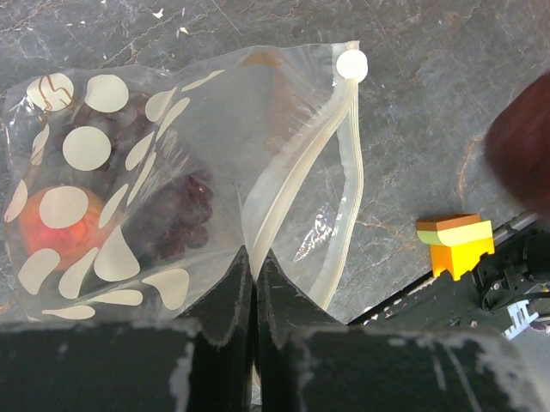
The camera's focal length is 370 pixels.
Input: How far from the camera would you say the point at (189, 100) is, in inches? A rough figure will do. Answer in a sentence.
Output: In camera coordinates, the point at (189, 100) has a depth of 13 inches.
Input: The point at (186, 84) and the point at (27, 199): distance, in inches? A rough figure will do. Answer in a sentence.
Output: The point at (27, 199) lies at a distance from the point at (186, 84) of about 6 inches.
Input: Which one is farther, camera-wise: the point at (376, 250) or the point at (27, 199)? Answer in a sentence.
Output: Out of the point at (376, 250) and the point at (27, 199), the one further from the camera is the point at (376, 250).
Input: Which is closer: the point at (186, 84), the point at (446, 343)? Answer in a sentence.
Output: Between the point at (186, 84) and the point at (446, 343), the one that comes first in depth is the point at (446, 343).
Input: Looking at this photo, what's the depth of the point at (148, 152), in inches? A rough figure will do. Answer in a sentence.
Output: Relative to the camera, the point at (148, 152) sits at a depth of 13 inches.
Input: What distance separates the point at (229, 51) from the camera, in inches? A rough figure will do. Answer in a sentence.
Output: The depth of the point at (229, 51) is 14 inches.
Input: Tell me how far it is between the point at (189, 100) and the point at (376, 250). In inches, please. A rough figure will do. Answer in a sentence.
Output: The direct distance between the point at (189, 100) and the point at (376, 250) works out to 10 inches.
